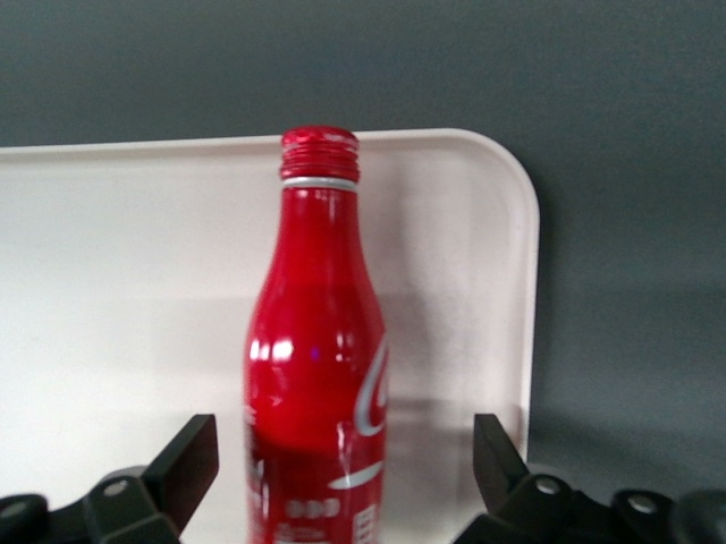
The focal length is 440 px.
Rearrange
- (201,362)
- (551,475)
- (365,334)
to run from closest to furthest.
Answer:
(551,475) < (365,334) < (201,362)

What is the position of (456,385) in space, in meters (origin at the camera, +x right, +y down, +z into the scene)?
(0.035, 0.045, 0.173)

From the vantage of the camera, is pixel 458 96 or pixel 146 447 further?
pixel 146 447

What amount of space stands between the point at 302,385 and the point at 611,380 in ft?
0.372

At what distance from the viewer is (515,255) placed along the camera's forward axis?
167 mm

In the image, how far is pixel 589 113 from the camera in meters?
0.162

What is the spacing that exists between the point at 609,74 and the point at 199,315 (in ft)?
0.645

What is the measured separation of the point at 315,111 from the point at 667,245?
148 millimetres

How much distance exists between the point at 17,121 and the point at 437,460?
0.271m

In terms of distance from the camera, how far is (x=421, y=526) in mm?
177

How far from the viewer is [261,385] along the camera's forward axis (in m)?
0.143

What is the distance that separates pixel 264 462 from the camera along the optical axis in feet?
0.474

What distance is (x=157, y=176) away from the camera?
20.7 cm

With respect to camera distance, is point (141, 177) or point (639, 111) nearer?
point (639, 111)

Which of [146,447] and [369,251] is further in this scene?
[146,447]

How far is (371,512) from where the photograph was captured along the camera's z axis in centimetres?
15.2

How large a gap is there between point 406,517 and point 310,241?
121mm

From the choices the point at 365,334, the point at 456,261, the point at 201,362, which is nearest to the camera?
the point at 365,334

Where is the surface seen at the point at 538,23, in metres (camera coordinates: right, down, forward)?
(0.065, -0.096, 0.167)

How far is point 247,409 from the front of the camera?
5.88 inches

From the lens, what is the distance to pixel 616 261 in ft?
0.525

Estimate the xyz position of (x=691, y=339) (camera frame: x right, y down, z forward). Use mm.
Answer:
(115, 24, 154)

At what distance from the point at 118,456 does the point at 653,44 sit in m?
0.292
